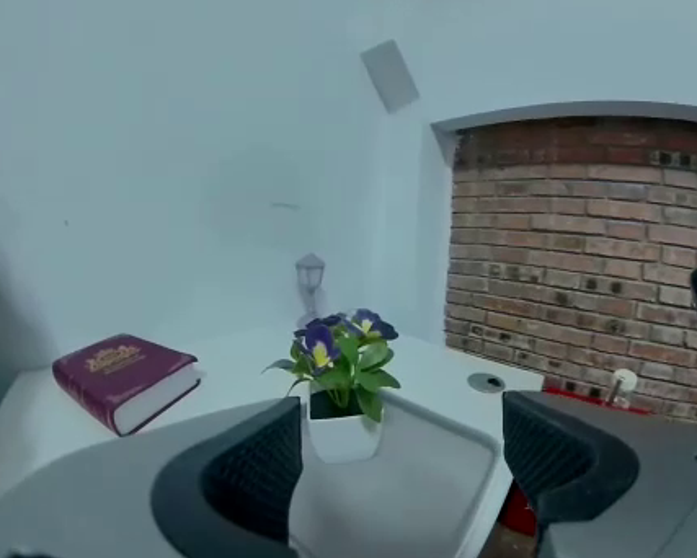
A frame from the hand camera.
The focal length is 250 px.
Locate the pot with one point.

[343, 428]

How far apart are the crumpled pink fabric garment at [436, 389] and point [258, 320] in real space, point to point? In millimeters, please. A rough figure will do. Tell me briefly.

I don't see any crumpled pink fabric garment in this image.

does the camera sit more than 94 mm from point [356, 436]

yes

